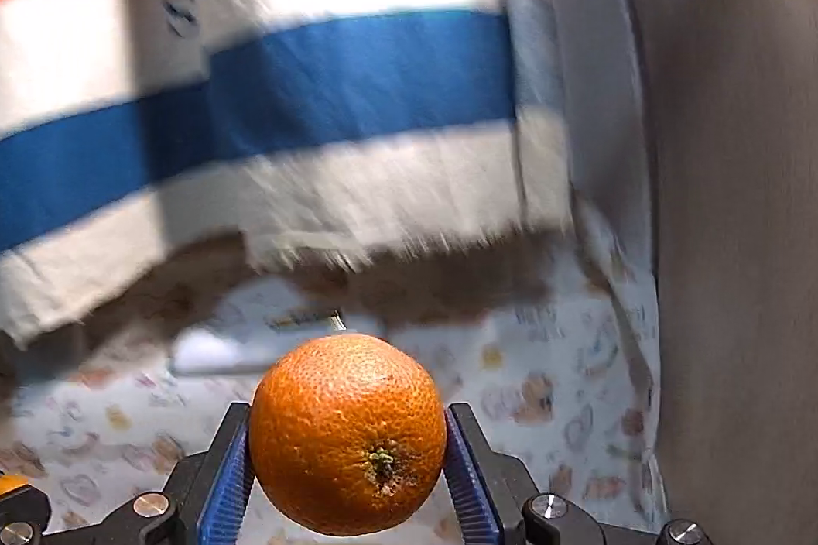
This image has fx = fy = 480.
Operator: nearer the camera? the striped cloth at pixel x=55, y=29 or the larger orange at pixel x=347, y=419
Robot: The larger orange.
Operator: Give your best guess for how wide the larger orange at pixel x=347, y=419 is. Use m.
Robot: Approximately 0.04 meters.
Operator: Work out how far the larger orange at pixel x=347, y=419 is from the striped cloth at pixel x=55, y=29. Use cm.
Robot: Approximately 25 centimeters.
